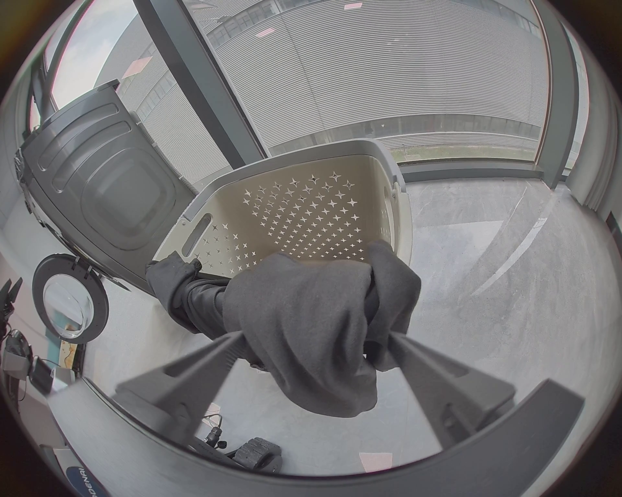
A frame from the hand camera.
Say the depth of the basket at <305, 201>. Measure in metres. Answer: Approximately 0.340 metres.
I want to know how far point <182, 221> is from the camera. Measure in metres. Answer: About 0.289 metres.
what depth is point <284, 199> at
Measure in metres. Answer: I'd estimate 0.349 metres.
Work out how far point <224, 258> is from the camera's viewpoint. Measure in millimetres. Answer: About 378 millimetres.
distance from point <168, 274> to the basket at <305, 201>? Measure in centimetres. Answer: Best guess: 27.3 centimetres.
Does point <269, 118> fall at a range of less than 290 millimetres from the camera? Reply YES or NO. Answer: NO
